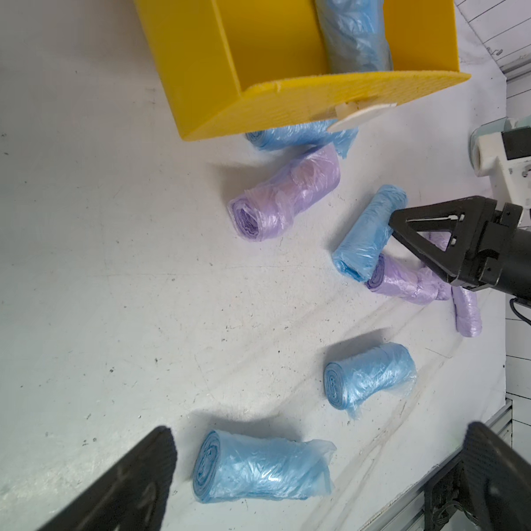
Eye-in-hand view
The planar move that aligns the end effector with the lilac roll at pixel (263, 211) is 0.03 m left and 0.03 m up.
The lateral offset of the light blue crinkly plastic roll at pixel (378, 369) from the gripper fingertips is 0.07 m right.
The along-axis distance from the fingertips to the lilac roll at pixel (263, 211) works out to 0.14 m.
